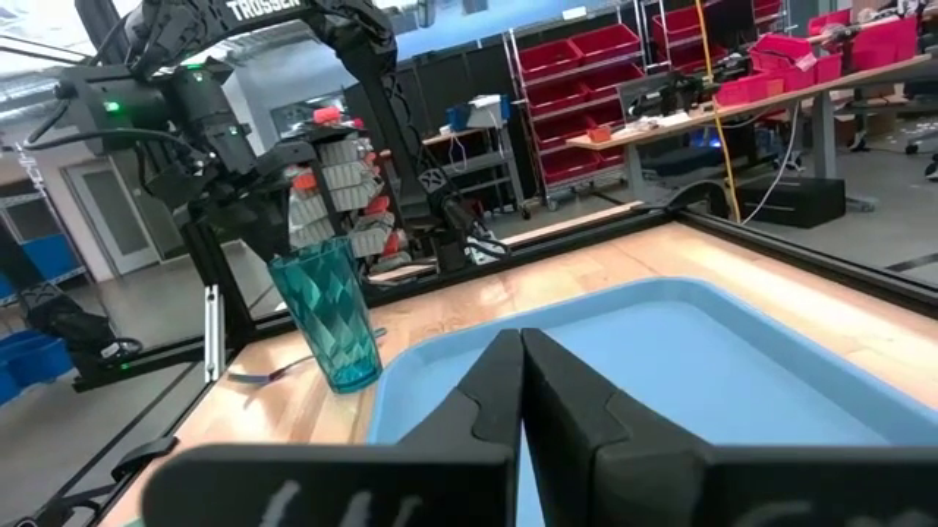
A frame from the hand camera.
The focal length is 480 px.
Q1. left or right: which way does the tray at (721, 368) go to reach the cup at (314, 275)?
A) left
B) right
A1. A)

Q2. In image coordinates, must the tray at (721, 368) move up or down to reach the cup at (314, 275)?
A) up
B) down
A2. A)

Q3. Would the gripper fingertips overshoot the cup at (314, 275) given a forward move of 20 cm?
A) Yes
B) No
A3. B)

